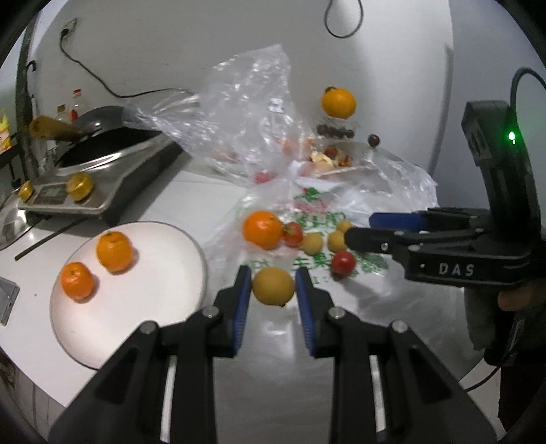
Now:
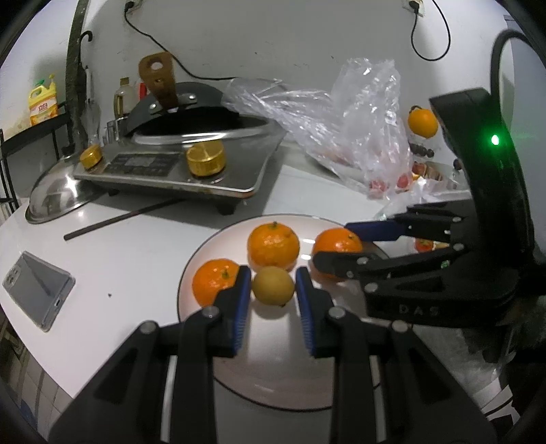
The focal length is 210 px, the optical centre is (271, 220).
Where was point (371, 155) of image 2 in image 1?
[250, 148]
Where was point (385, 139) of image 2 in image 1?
[270, 128]
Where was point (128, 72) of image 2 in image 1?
[64, 98]
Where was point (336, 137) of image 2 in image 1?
[219, 137]
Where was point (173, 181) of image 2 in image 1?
[65, 207]
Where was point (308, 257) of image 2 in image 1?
[148, 257]
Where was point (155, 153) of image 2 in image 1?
[61, 184]
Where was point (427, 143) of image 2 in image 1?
[347, 124]
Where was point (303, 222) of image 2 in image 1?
[144, 228]
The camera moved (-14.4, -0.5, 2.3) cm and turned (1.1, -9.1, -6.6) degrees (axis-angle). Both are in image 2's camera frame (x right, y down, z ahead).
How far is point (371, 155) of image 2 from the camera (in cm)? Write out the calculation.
Match in image 1: (250, 148)
Lens distortion: too large to triangulate
Depth by eye ≈ 32.5 cm
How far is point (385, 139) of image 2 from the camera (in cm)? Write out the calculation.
Match in image 1: (270, 128)
Lens distortion: too large to triangulate
Depth by eye ≈ 32.2 cm
